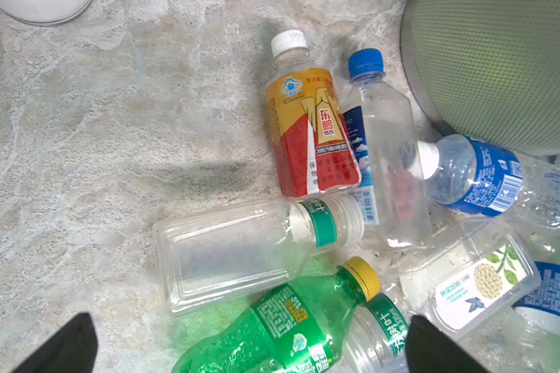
Input: Which side of the fingers is the green label at (301, 344) on, and how far over in meters? Number only. Positive means right.
Output: 0.036
Input: Report fingertip-to-yellow cap at (364, 274) range. Answer in meters. Number only.
Output: 0.190
Input: What's the left-right and up-down distance between where the gripper is pointing and the green bottle at (245, 369) in meters? Number only. Use signs: + is right and up.
Output: [-0.001, -0.135]
